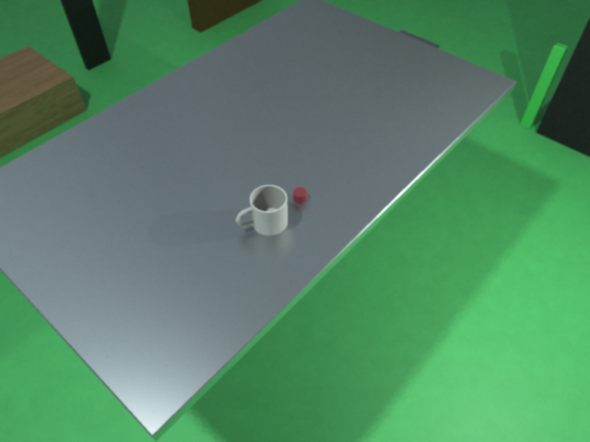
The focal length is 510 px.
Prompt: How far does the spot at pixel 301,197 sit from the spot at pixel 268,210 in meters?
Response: 0.079 metres

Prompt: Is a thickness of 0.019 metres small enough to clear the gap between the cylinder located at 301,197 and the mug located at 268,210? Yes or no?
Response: yes

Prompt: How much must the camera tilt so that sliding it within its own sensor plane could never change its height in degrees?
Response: 40°

